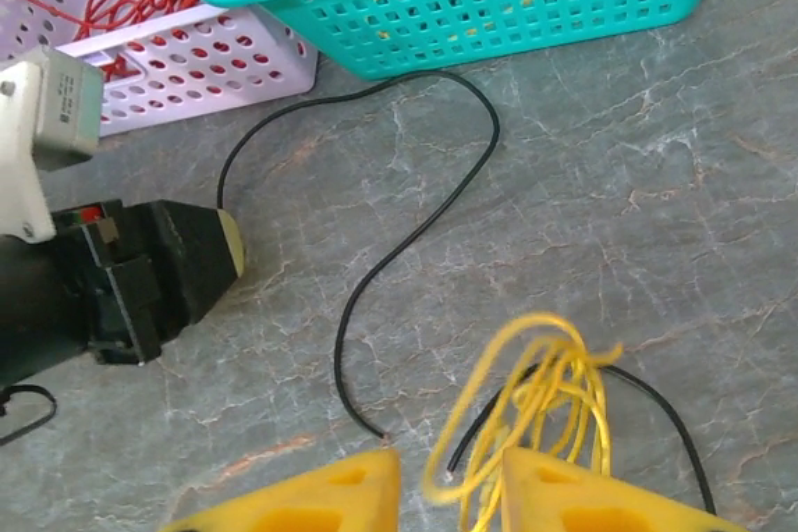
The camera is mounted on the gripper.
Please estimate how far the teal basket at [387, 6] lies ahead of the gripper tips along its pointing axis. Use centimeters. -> About 21.0 centimeters.
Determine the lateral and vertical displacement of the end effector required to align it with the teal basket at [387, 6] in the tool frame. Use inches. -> You'd move 1.2 inches to the left and 2.9 inches up.
